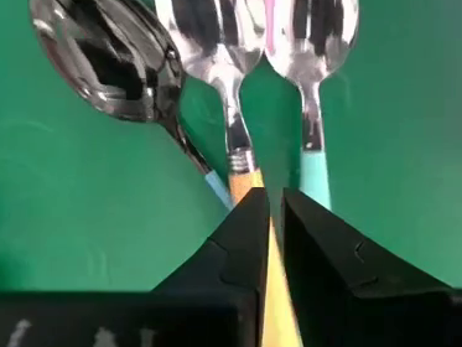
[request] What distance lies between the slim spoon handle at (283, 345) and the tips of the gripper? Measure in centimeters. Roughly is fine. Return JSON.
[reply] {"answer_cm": 10}
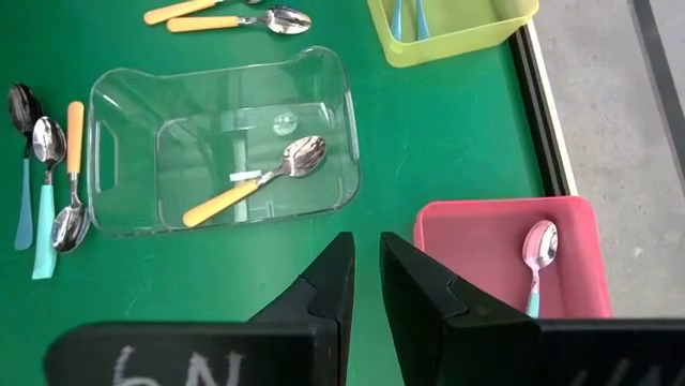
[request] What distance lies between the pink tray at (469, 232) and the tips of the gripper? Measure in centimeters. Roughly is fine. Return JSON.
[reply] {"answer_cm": 35}
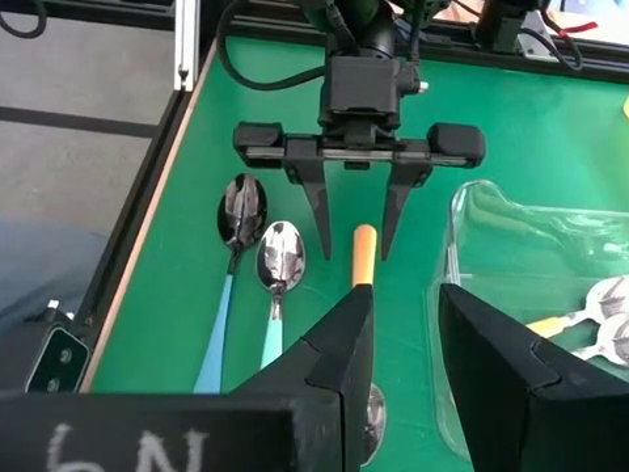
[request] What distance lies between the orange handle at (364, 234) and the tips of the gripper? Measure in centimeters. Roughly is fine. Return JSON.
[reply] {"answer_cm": 26}
